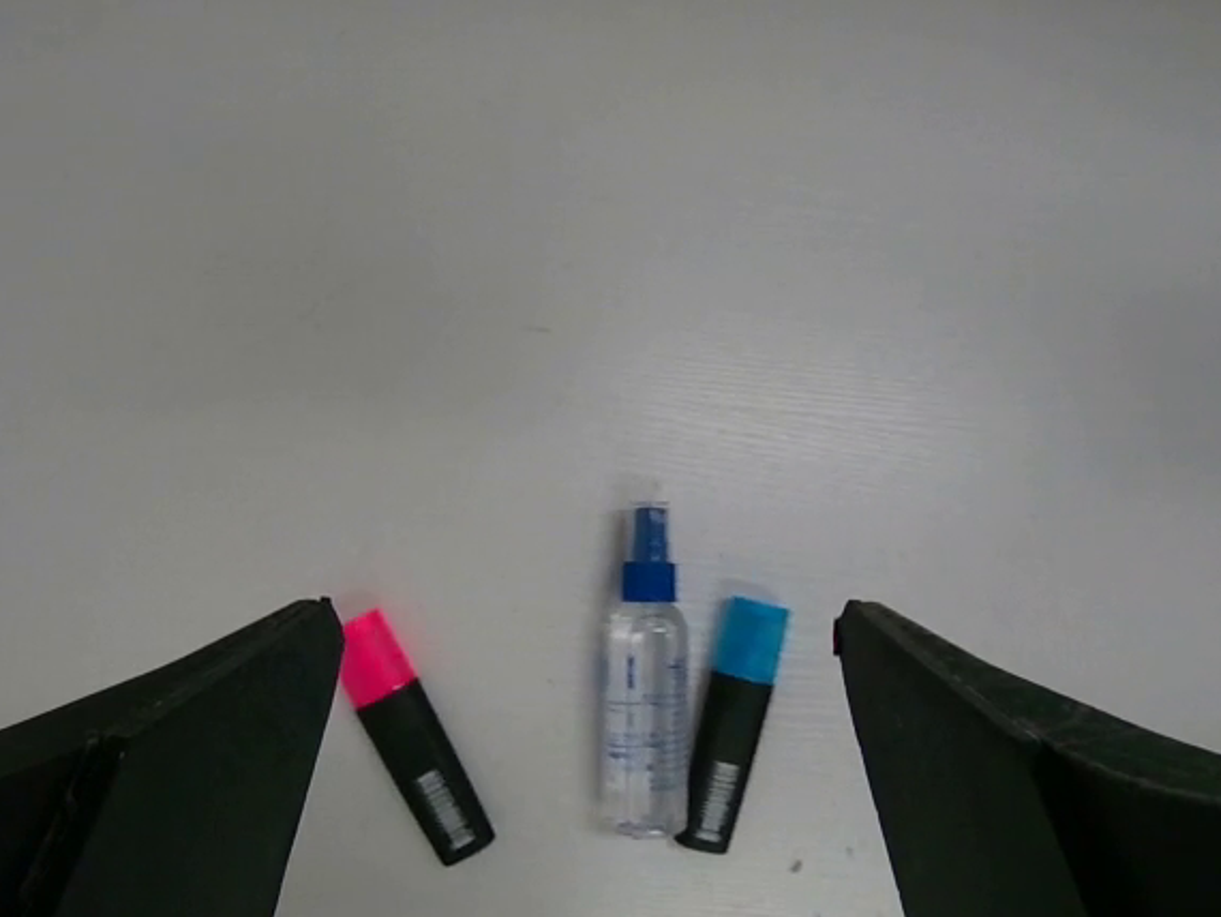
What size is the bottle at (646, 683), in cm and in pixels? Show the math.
Physical size ~ 13.2 cm
Opposite edges: (643, 836), (650, 504)
Size in pixels = sqrt((650 - 643)**2 + (836 - 504)**2) = 332 px
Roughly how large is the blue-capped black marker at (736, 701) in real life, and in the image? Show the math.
Physical size ~ 10.5 cm
Opposite edges: (704, 851), (758, 602)
Size in pixels = sqrt((758 - 704)**2 + (851 - 602)**2) = 255 px
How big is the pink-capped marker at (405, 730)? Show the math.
Physical size ~ 10.4 cm
Opposite edges: (349, 620), (468, 855)
Size in pixels = sqrt((468 - 349)**2 + (855 - 620)**2) = 263 px
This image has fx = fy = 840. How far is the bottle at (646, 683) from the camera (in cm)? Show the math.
Distance = focal length * physical size / size in pixels = 840 * 13.2 / 332 = 33.4 cm
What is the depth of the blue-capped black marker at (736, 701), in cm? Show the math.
Distance = focal length * physical size / size in pixels = 840 * 10.5 / 255 = 34.6 cm
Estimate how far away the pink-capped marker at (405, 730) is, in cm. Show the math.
Distance = focal length * physical size / size in pixels = 840 * 10.4 / 263 = 33.2 cm
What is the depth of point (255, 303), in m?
0.341
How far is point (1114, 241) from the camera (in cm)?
39.1
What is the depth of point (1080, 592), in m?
0.380
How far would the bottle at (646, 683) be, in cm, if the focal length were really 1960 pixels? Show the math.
Distance = focal length * physical size / size in pixels = 1960 * 13.2 / 332 = 77.9 cm
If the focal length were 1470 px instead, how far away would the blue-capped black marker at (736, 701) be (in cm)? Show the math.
Distance = focal length * physical size / size in pixels = 1470 * 10.5 / 255 = 60.5 cm
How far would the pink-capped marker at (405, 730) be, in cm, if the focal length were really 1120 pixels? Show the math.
Distance = focal length * physical size / size in pixels = 1120 * 10.4 / 263 = 44.3 cm
